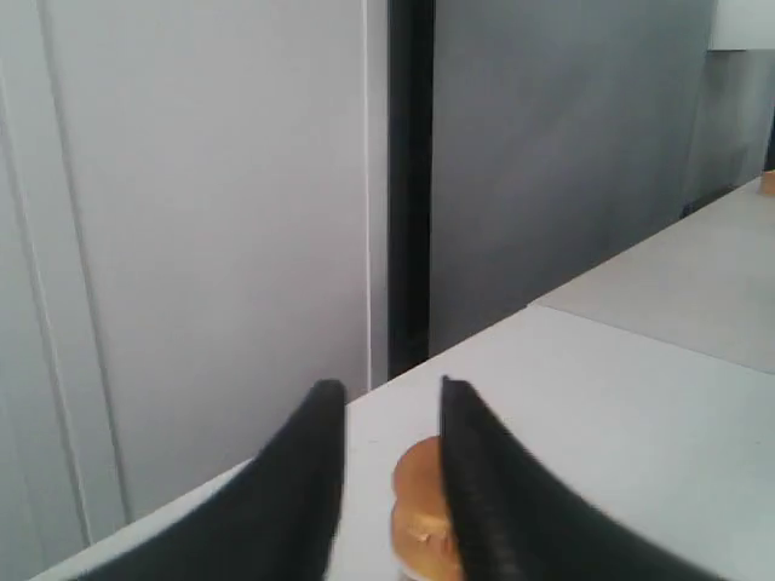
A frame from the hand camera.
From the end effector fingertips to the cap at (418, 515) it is 9.0 centimeters.
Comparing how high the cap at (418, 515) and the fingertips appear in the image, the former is lower.
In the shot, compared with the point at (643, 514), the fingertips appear higher.
